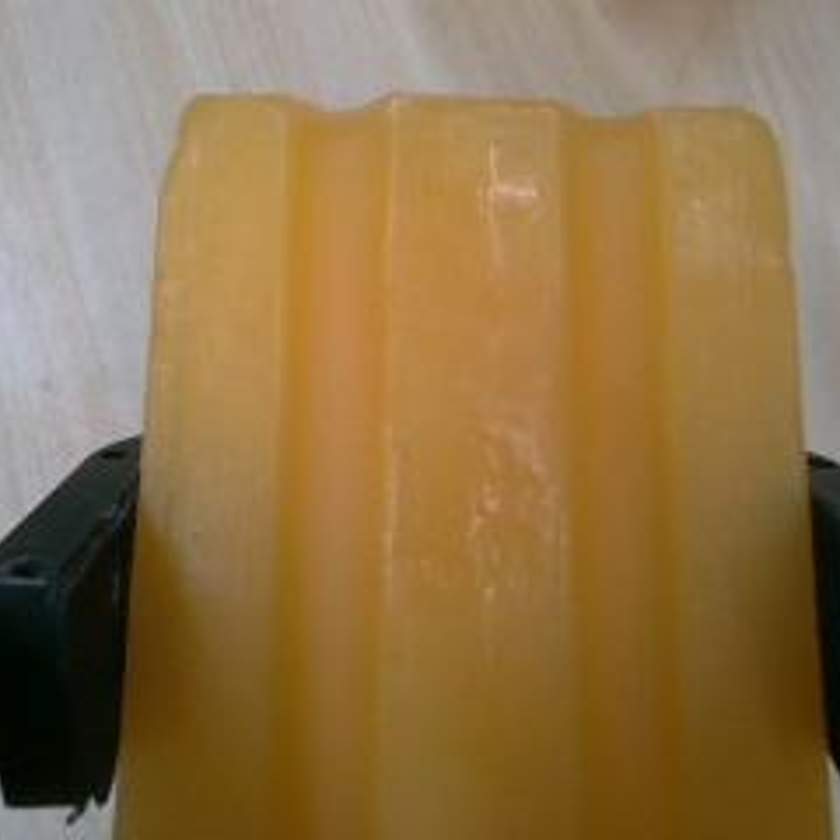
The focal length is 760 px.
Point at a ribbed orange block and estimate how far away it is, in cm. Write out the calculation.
Position in the image: (477, 474)
Edge pixels: (141, 467), (806, 467)
Span in the image = 806 - 141 = 665 px
Actual span: about 6.8 cm
Distance = focal length * actual span / span in the image = 760 * 6.8 / 665 = 7.8 cm
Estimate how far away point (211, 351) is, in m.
0.08
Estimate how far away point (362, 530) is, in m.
0.07
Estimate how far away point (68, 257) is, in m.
0.15
